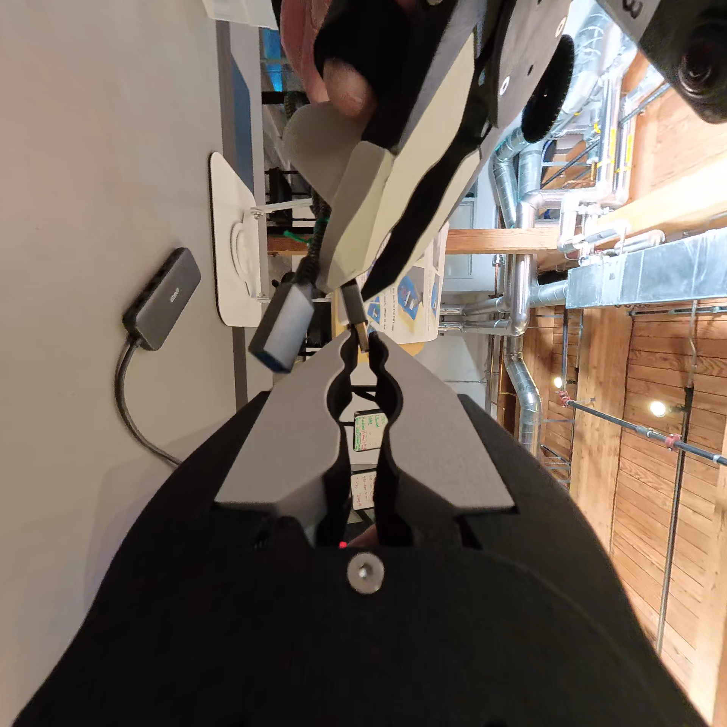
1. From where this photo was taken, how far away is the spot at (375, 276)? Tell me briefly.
Along the camera's viewing axis, the spot at (375, 276) is 167 millimetres out.
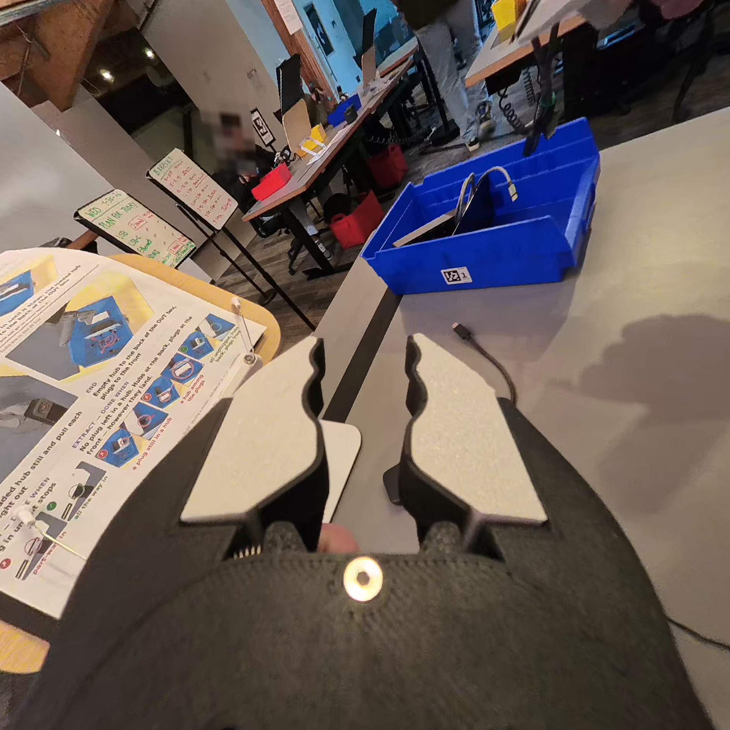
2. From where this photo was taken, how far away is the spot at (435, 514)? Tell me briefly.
Along the camera's viewing axis, the spot at (435, 514) is 68 millimetres out.
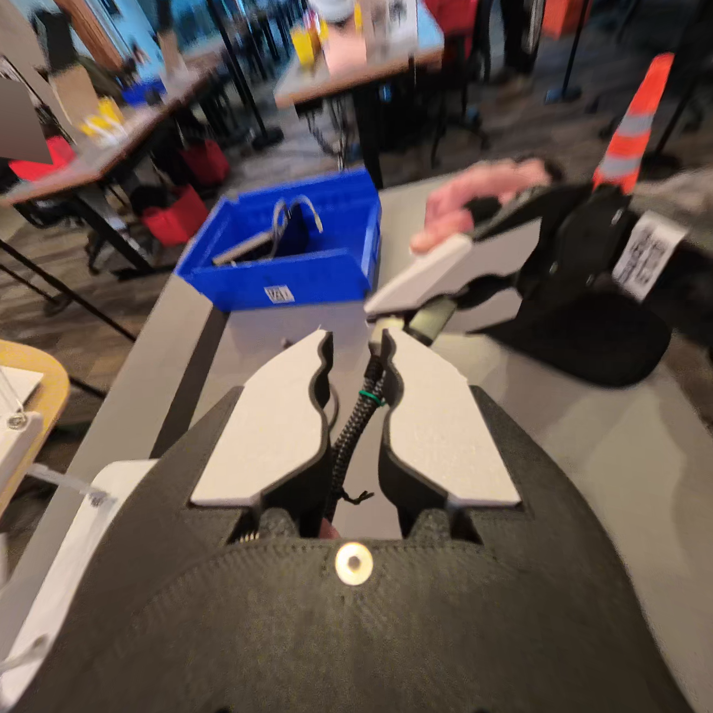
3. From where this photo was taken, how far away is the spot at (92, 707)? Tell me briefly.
Along the camera's viewing axis, the spot at (92, 707) is 36 millimetres out.
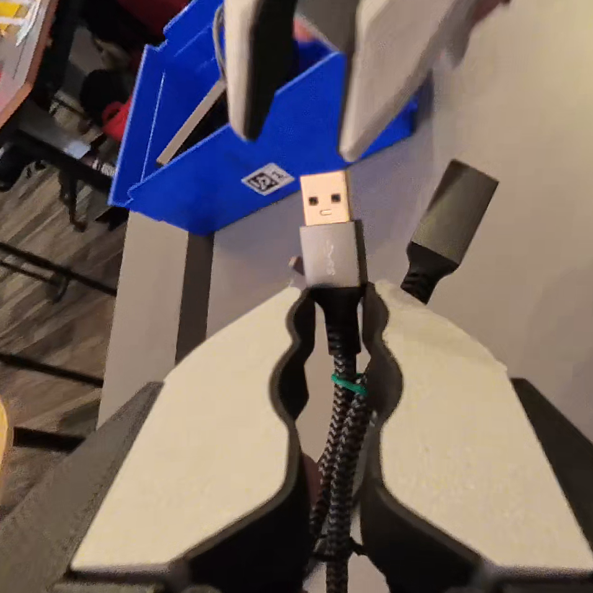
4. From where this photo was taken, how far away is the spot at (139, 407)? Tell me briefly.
Along the camera's viewing axis, the spot at (139, 407) is 88 millimetres out.
